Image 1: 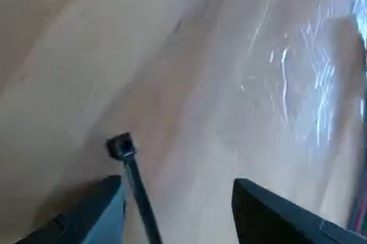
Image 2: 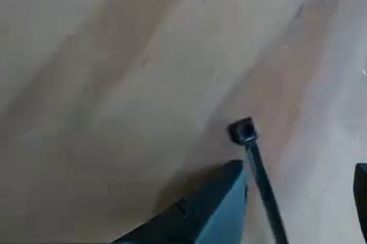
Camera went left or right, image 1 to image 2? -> left
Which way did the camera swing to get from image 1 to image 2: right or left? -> left
